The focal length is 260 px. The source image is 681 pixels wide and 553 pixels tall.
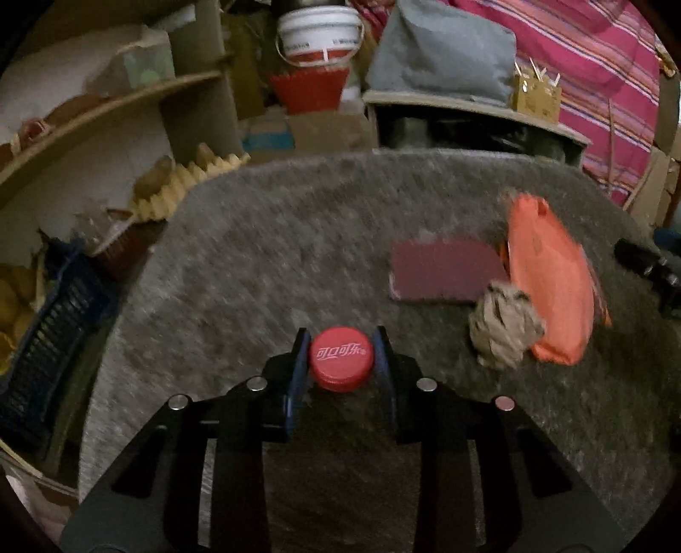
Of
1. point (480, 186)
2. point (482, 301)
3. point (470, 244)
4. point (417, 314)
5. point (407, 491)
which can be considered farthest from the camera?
point (480, 186)

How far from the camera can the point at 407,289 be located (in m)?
0.168

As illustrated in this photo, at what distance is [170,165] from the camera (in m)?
0.585

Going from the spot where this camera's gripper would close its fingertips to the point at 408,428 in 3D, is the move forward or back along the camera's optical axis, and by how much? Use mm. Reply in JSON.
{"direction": "back", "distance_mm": 71}

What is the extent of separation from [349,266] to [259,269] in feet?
0.238

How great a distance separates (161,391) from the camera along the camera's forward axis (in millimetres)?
130

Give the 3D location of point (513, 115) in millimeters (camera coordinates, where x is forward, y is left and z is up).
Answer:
(526, -488, 439)

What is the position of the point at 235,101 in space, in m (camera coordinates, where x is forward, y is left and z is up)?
(0.592, 0.301, 0.486)

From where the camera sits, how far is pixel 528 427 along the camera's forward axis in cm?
4.8

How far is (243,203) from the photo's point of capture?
0.930 feet

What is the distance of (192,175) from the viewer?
569 mm

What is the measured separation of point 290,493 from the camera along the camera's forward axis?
0.091 m

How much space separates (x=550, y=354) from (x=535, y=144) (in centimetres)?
91.4

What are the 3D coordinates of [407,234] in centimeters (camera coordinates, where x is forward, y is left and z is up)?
(22.6, -5.9, 3.3)

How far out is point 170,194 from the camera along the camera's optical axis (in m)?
0.508

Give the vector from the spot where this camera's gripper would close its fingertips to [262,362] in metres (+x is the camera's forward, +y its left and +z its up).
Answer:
(0.017, 0.047, -0.020)

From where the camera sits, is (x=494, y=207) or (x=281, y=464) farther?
(x=494, y=207)

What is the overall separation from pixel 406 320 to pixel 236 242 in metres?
0.168

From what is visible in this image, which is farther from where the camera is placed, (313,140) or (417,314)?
(313,140)

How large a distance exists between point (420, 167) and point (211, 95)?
0.580 meters

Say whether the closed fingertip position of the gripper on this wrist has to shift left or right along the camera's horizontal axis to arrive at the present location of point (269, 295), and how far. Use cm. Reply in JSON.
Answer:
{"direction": "left", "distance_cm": 5.1}

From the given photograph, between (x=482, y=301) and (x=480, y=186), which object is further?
(x=480, y=186)

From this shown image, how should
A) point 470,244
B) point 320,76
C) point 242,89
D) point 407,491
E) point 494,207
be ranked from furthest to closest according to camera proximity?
point 242,89 > point 320,76 > point 494,207 > point 470,244 > point 407,491

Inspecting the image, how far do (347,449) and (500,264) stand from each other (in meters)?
0.163

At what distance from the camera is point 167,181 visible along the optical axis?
1.804 ft

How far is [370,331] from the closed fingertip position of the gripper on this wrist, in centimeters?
3.5

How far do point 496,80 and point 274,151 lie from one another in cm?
69.5
